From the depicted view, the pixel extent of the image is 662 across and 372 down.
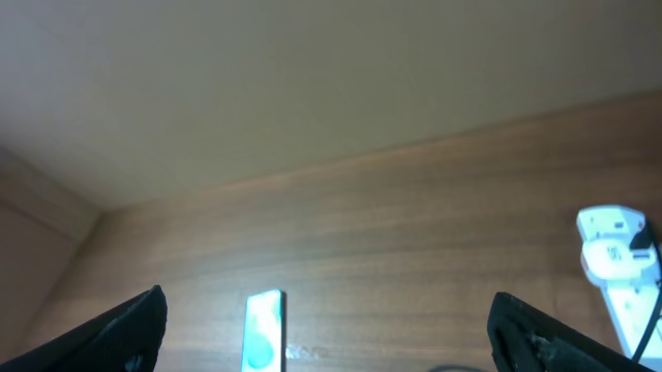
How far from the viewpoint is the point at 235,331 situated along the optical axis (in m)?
0.563

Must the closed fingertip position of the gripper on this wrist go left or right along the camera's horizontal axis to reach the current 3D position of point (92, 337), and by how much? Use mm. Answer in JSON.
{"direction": "left", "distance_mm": 47}

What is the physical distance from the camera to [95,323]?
71 millimetres

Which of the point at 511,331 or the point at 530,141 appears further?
the point at 530,141

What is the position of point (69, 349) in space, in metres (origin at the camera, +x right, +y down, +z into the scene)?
(-0.048, 0.030, 0.061)

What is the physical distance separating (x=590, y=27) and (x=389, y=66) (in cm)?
26.9

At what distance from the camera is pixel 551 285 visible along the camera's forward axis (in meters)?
0.417

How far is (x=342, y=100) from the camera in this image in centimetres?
59.1

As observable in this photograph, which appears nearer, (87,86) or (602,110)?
(602,110)

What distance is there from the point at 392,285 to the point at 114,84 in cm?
61.1

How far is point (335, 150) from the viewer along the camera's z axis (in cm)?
68.9

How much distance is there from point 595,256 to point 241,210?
2.039 feet

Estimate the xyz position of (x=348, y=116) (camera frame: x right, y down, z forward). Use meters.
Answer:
(0.037, -0.127, 0.617)

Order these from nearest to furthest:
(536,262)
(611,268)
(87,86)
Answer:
(611,268)
(536,262)
(87,86)

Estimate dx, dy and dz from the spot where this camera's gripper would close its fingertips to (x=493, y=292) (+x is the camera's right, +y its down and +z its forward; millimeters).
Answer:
(219, 107, 344)

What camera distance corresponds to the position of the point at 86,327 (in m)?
0.069

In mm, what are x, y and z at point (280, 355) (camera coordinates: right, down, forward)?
(-70, 256, 501)

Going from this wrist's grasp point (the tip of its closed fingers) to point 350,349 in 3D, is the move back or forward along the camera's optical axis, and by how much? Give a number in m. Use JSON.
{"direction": "forward", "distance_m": 0.375}

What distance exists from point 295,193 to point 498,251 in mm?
398

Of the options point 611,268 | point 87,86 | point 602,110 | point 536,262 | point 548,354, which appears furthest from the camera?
point 87,86

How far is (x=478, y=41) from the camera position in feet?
1.575

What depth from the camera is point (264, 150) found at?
716mm

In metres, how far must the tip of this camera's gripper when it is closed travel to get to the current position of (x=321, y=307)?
0.461

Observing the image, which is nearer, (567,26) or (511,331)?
(511,331)

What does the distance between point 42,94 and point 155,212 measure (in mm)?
358

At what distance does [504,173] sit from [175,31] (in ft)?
1.870

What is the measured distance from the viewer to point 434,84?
21.37 inches
